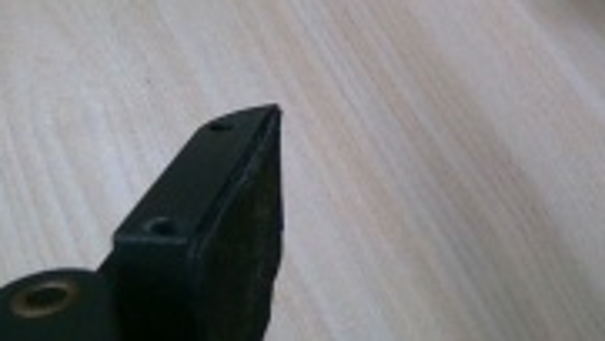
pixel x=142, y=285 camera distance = 7.4 centimetres.
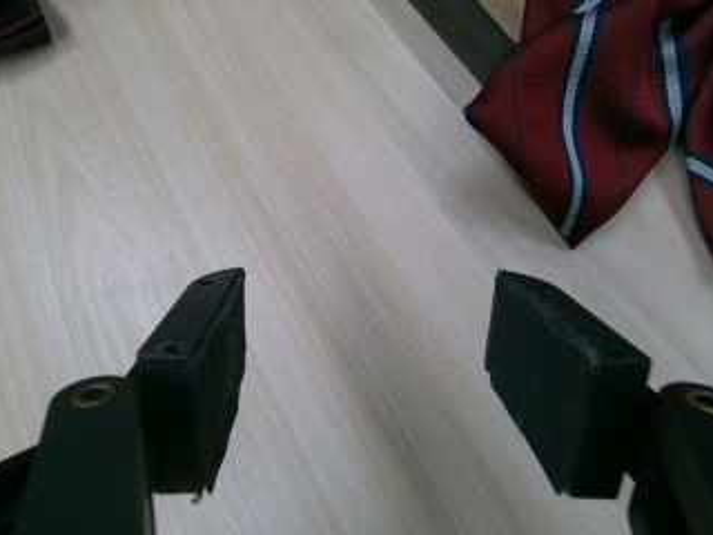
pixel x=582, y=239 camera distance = 16.7 centimetres.
